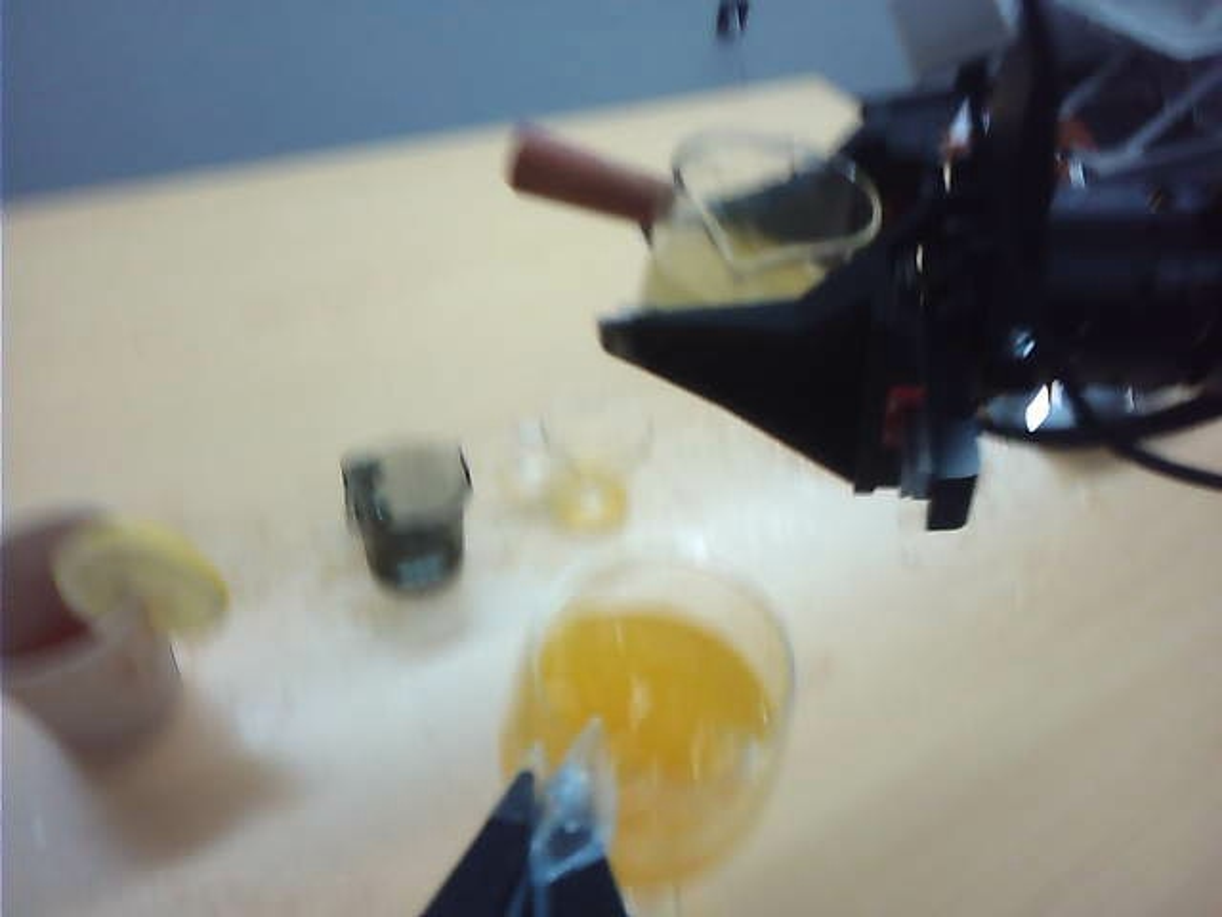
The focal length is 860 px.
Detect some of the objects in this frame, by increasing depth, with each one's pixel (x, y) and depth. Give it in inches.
- glass of orange juice: [686, 671]; 8.9 in
- small clear glass: [755, 216]; 9.6 in
- lemon slice: [102, 568]; 12.3 in
- white cup: [109, 684]; 13.1 in
- small clear glass: [407, 503]; 17.0 in
- small clear glass: [594, 446]; 21.0 in

